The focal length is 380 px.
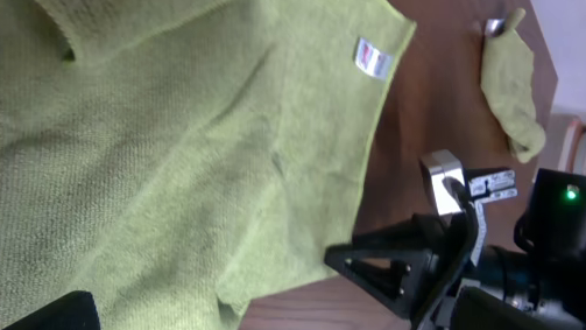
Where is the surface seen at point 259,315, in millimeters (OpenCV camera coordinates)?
(-27, 119, 295)

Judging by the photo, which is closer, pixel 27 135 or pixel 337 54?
pixel 27 135

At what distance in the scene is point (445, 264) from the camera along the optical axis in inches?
11.04

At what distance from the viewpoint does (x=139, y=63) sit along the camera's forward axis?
0.589ft

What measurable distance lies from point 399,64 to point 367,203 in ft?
0.465

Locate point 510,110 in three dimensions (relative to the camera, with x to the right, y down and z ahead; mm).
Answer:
(335, -84, 606)

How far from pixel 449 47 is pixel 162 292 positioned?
1.404 feet

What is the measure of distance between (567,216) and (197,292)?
0.848ft

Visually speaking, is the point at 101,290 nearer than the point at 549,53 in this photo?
Yes

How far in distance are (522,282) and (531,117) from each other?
49.3 cm

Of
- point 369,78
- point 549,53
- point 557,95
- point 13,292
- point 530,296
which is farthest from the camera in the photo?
point 557,95

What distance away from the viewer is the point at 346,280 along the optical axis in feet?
1.253

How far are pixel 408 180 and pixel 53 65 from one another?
377 mm

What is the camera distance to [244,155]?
8.80 inches

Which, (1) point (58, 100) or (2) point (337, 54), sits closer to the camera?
(1) point (58, 100)

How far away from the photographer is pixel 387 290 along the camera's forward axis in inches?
11.80

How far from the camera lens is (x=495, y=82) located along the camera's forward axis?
55.7 centimetres

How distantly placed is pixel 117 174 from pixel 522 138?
2.188 ft

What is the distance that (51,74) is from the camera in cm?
15.6

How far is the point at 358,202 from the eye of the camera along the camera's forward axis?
0.336 m

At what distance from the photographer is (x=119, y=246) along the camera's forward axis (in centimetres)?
17.3

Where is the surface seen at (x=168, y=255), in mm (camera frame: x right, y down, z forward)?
(-65, 48, 192)

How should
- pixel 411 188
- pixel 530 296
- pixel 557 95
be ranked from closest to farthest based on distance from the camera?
pixel 530 296 < pixel 411 188 < pixel 557 95
